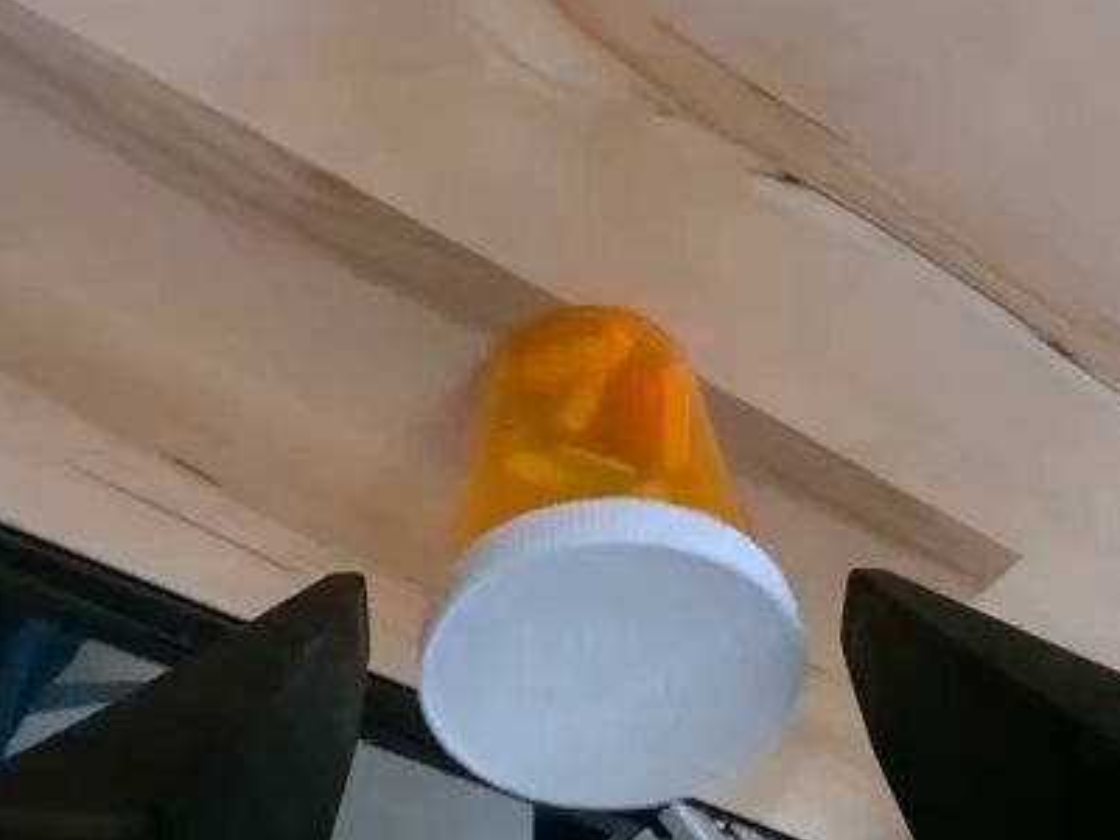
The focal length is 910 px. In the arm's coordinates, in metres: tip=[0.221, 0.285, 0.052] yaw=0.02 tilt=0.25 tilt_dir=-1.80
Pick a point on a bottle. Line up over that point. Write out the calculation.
Bottle: pixel (603, 597)
Spot straight below the gripper: (617, 605)
Error right in the image ≈ -0.002 m
Error up in the image ≈ 0.004 m
Image right, in the arm's axes = (cos(yaw), sin(yaw)) = (cos(0.02), sin(0.02)) = (1.000, 0.020)
Image up, in the arm's axes = (-sin(yaw), cos(yaw)) = (-0.020, 1.000)
Move = error right · image right + error up · image up = -0.002 · (1.000, 0.020) + 0.004 · (-0.020, 1.000) = (-0.002, 0.004) m
Target = tip + move = (0.221, 0.285) + (-0.002, 0.004) = (0.219, 0.289) m
Length of the move = √((-0.002)² + 0.004²) = 0.004 m
Lined up before the move (within 0.02 m)? 0.004 < 0.02, so yes
